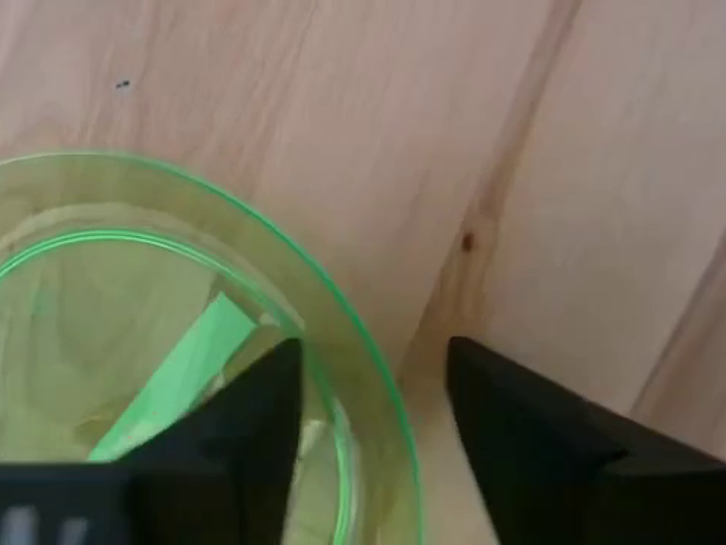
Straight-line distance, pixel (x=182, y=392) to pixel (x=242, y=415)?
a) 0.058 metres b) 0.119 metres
a
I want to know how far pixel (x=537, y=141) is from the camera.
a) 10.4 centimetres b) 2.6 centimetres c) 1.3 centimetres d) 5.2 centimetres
a
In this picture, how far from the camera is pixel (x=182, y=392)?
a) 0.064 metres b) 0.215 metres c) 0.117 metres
c
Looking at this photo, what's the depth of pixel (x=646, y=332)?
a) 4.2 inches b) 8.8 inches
a
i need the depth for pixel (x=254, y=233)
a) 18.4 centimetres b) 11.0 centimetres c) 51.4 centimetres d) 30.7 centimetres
b
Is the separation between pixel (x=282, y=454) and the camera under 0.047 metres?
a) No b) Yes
a
